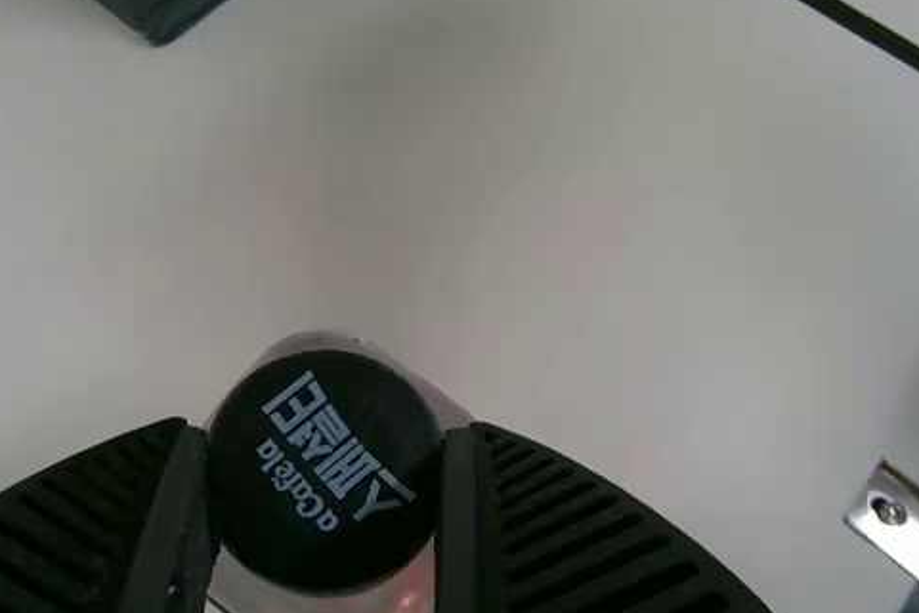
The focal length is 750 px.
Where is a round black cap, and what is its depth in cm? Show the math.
Location: (325, 442)
Edge pixels: (313, 592), (332, 350)
Span in the image = √((332 - 313)² + (592 - 350)²) = 243 px
Real span ≈ 4.0 cm
Distance from the camera = focal length × real span / span in the image = 750 × 4.0 / 243 = 12.3 cm
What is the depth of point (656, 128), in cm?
40.5
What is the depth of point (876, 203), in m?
0.394
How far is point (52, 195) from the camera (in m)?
0.382
